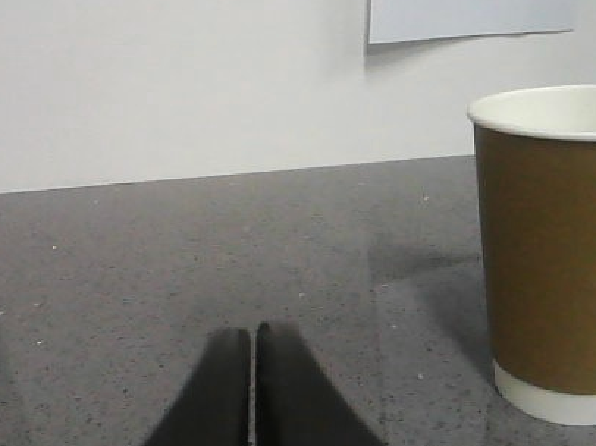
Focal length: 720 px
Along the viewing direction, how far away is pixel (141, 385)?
Close to 13.6 inches.
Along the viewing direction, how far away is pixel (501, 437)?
Close to 12.2 inches.
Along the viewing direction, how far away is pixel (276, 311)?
Close to 16.4 inches.
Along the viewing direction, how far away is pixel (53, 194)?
Close to 25.1 inches.
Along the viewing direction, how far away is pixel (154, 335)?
Close to 15.5 inches.
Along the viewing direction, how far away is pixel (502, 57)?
Close to 27.2 inches.
